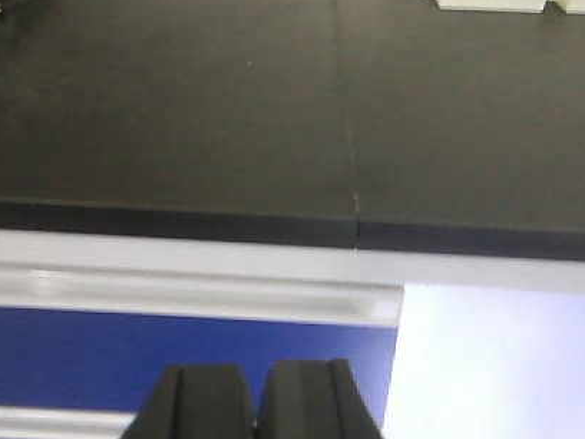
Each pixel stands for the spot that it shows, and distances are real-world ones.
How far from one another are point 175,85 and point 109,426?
31.1cm

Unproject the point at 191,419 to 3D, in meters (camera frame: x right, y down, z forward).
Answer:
(-0.014, 0.028, 0.099)

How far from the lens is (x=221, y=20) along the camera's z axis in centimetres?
84.2

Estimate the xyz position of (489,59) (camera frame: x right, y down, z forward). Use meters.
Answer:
(0.206, -0.167, 0.762)

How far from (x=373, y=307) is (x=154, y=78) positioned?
31.2cm

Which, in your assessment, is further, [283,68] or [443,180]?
[283,68]

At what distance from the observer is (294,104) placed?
625 mm

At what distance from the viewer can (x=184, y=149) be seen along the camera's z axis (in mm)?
543

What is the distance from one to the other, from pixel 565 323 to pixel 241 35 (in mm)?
546

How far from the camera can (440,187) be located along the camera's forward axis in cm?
51.3

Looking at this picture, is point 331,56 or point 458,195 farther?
point 331,56

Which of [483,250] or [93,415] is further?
[93,415]

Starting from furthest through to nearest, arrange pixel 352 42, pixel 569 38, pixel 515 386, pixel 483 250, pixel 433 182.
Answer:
pixel 515 386
pixel 569 38
pixel 352 42
pixel 433 182
pixel 483 250

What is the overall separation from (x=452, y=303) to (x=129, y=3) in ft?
1.853

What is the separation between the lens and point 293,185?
0.502 metres

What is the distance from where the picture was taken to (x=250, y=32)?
80.5cm

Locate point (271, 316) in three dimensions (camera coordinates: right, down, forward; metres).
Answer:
(-0.015, 0.072, 0.524)

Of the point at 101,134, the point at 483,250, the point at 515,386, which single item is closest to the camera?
the point at 483,250

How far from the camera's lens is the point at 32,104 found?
60.1cm

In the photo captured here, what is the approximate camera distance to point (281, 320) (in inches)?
20.91

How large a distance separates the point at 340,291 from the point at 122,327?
17.1cm

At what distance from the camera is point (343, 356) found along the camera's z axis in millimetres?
559

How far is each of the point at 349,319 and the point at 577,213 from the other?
0.172 meters
